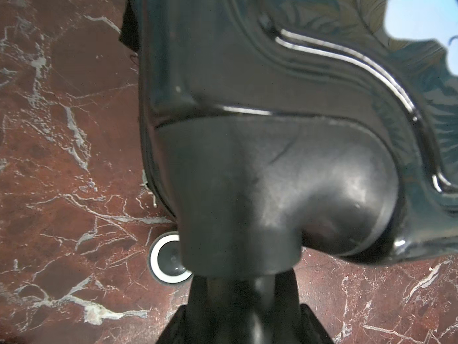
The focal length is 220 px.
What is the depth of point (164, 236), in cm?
25.4
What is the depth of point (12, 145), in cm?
22.8
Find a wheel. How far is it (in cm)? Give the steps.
Pixel: (169, 272)
Edge pixels: (159, 236), (174, 284)
Apparent span = sqrt((174 - 159)^2 + (284 - 236)^2) = 50 px
True span: about 5.6 cm
Distance = focal length * true span / apparent span = 220 * 5.6 / 50 = 24.6 cm
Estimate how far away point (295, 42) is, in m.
0.069
